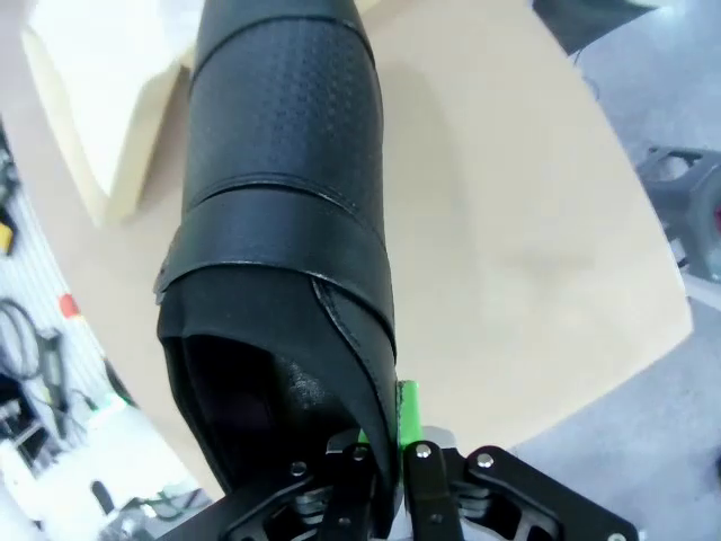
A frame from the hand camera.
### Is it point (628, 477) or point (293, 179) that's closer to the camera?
point (293, 179)

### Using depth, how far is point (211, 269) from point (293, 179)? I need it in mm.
32 millimetres

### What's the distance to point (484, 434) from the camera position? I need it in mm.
368 millimetres

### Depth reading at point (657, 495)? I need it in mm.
1227 millimetres

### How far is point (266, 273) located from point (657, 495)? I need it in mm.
1949 millimetres

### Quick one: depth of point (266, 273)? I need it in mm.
91 millimetres

